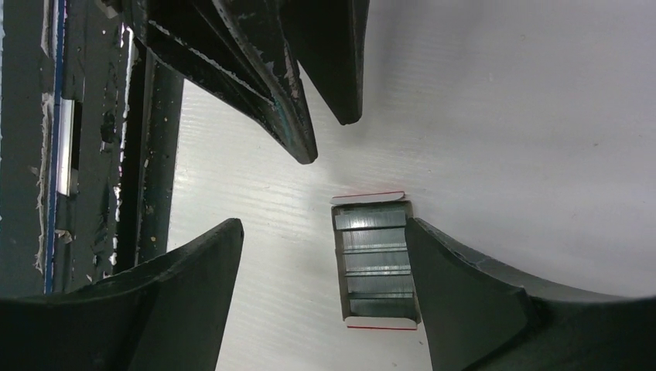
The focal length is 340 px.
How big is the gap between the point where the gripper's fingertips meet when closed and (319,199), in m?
0.044

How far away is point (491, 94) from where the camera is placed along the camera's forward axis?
16.2 cm

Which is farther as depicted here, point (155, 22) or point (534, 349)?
point (155, 22)

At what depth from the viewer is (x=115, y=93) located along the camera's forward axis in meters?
0.224

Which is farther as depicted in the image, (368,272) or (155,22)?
(368,272)

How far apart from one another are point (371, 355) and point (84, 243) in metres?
0.218

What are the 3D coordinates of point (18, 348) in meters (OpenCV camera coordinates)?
(-0.042, 0.022, 0.045)

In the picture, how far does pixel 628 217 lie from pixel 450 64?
0.108 m

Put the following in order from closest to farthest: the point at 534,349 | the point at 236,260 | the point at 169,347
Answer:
1. the point at 534,349
2. the point at 169,347
3. the point at 236,260

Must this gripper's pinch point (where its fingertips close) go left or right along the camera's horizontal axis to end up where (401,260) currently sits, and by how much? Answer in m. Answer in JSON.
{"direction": "right", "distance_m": 0.043}

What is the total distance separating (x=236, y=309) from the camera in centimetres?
21.6

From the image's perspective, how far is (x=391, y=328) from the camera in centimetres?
18.6

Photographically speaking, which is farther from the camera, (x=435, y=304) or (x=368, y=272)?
(x=368, y=272)

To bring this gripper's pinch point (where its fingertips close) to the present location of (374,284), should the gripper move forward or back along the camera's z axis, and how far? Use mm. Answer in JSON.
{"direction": "forward", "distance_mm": 36}

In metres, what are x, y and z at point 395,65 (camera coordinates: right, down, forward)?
(0.036, -0.063, 0.173)

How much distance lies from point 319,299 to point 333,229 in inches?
1.74

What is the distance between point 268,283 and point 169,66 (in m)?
0.134

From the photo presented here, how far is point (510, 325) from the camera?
0.066 meters

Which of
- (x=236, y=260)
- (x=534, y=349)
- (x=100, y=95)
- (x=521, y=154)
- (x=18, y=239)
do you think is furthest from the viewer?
(x=18, y=239)

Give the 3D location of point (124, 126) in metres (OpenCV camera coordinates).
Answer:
(-0.137, -0.041, 0.224)

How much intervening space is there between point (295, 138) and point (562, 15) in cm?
13.4

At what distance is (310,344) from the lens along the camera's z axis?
203 mm

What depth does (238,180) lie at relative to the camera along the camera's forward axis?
0.206m

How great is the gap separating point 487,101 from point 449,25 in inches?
1.66

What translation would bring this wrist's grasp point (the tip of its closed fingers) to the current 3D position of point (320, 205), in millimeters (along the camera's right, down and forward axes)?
(-2, -6, 43)

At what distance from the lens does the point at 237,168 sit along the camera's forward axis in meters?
0.205

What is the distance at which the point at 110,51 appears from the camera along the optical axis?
0.727 ft
